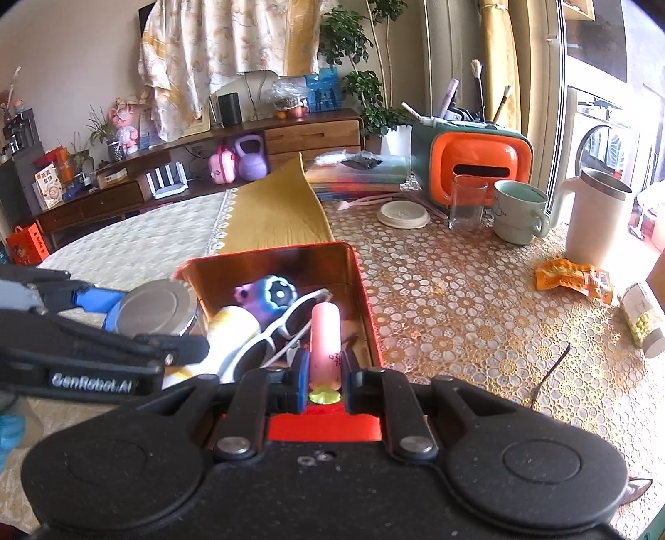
- What's nearer the camera in this picture, the spot at pixel (395, 251) or the spot at pixel (276, 303)?
- The spot at pixel (276, 303).
- Between the spot at pixel (238, 166) and the spot at pixel (233, 424), which is nearer the lens?
- The spot at pixel (233, 424).
- For this image, determine the depth of the spot at pixel (102, 341). Measure in cm. Round it.
- 11 cm.
